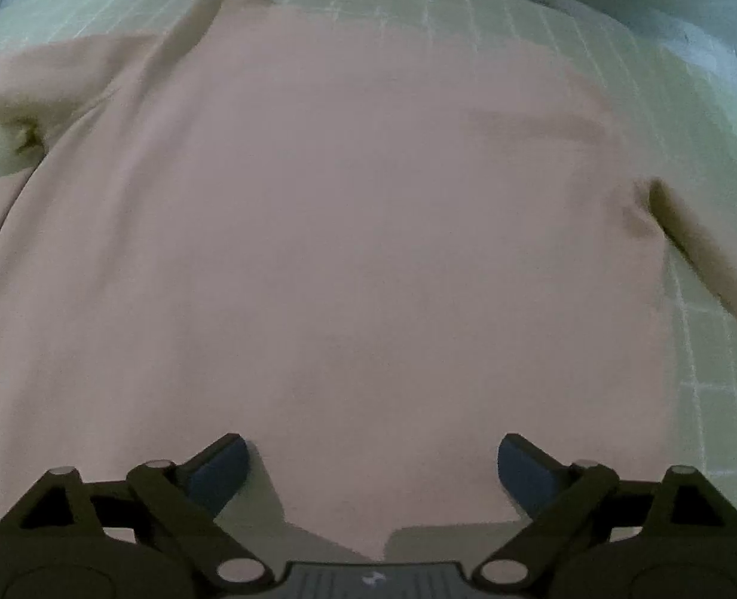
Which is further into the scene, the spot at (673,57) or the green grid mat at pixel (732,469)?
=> the spot at (673,57)
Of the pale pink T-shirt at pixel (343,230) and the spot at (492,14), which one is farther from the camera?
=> the spot at (492,14)
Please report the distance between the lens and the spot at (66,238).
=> about 17.7 cm
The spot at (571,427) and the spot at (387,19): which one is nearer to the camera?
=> the spot at (571,427)
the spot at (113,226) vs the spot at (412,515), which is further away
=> the spot at (113,226)
